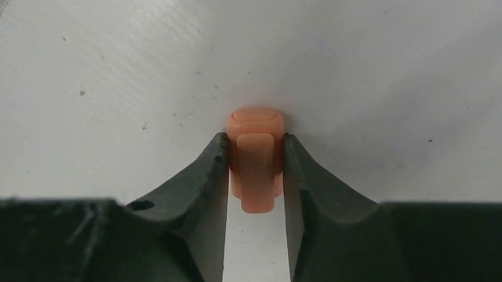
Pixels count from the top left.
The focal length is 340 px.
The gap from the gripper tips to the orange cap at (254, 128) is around 1.8 cm.
